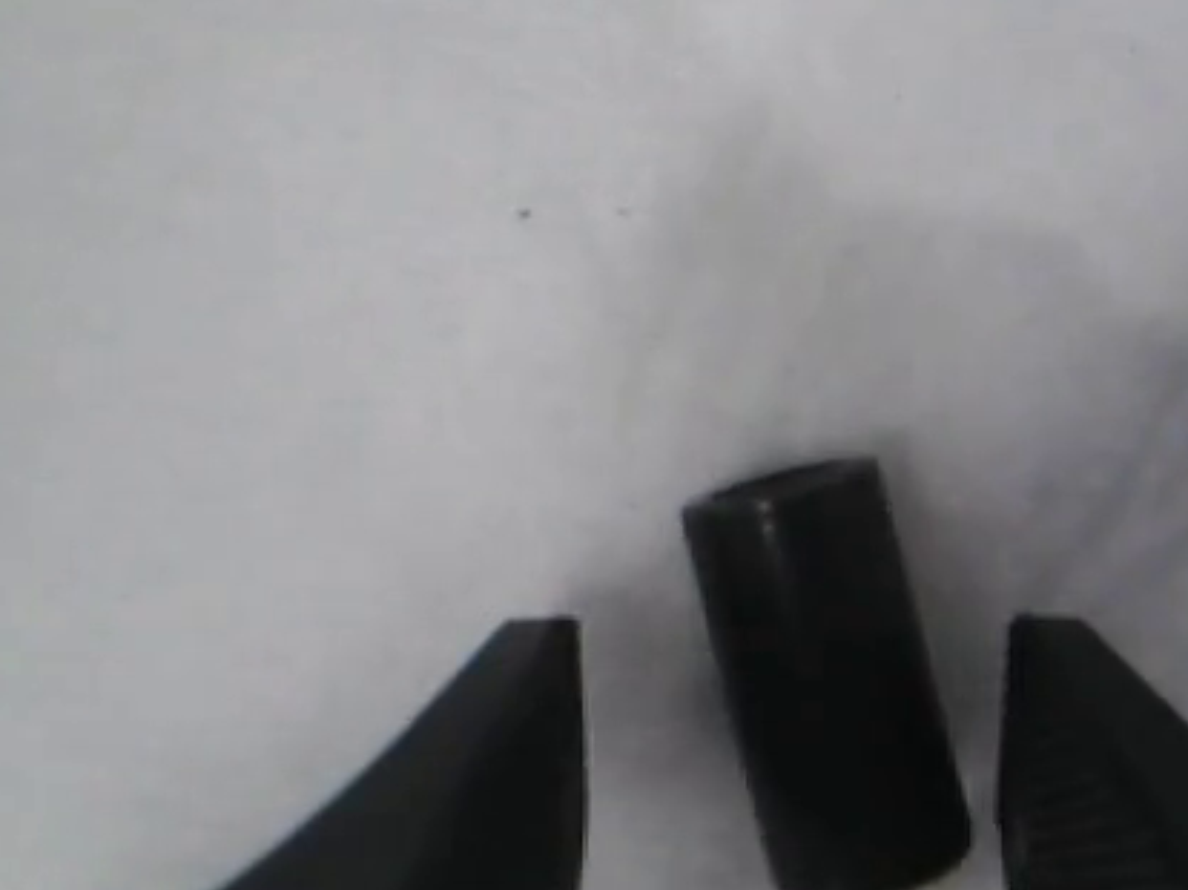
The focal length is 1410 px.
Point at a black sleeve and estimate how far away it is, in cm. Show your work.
Location: (827, 678)
Endpoints: (727, 710), (927, 660)
Size in the image = sqrt((927 - 727)^2 + (710 - 660)^2) = 206 px
Real size ≈ 1.8 cm
Distance from the camera = focal length * real size / size in the image = 1410 * 1.8 / 206 = 12.3 cm
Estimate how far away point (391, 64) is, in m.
0.126
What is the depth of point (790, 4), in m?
0.126
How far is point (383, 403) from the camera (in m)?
0.127
